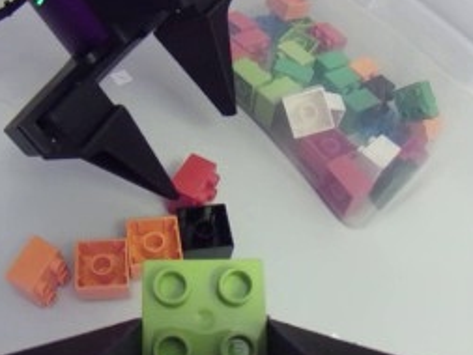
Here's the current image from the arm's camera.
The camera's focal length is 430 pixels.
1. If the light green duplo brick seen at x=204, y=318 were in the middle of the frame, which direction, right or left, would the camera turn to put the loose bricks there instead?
Left
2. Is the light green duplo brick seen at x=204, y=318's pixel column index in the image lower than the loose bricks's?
No
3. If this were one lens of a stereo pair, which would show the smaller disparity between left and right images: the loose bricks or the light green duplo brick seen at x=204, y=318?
The loose bricks
